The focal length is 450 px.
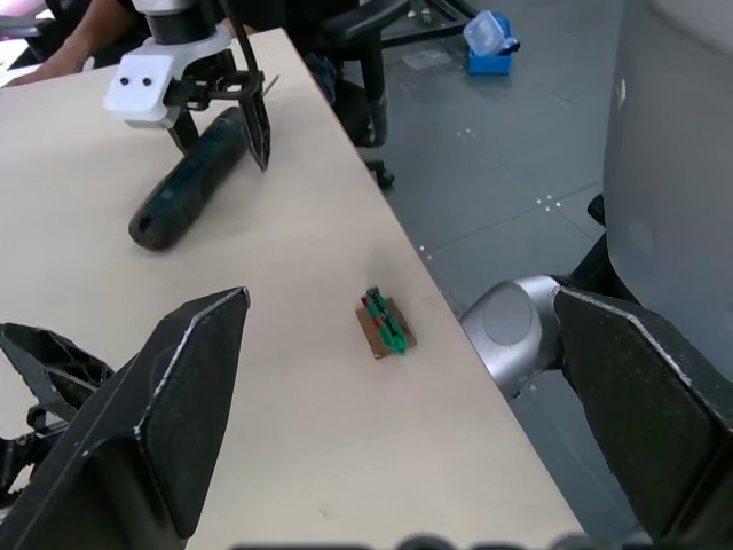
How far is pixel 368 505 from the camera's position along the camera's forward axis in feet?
0.75

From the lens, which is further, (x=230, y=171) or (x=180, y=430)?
(x=230, y=171)

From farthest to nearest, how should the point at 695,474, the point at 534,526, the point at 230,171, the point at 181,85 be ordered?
the point at 230,171 → the point at 181,85 → the point at 534,526 → the point at 695,474

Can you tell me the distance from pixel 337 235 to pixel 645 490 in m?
0.30

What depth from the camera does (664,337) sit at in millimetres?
70

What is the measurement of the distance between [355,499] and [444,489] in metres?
0.05

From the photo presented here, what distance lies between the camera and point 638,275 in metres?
0.26

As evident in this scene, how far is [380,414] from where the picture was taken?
0.26m

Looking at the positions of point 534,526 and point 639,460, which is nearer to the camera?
point 639,460

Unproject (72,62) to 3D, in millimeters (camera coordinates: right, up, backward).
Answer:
(-525, 373, -813)

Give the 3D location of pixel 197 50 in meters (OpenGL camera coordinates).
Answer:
(-0.124, 0.163, -0.337)

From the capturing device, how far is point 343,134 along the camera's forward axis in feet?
1.50

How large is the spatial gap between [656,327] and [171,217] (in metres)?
0.35

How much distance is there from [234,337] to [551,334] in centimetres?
36.6

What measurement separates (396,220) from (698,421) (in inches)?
12.34

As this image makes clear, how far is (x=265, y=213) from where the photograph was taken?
0.39 meters

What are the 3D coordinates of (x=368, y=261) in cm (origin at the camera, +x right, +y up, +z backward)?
(0.3, 0.6, -34.0)

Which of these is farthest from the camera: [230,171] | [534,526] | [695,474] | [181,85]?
[230,171]

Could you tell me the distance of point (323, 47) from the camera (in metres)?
0.90

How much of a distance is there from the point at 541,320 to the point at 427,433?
198 mm

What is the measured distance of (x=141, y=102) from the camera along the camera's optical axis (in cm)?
32.1

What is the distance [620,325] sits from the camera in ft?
0.25

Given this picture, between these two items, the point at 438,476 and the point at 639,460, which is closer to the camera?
the point at 639,460
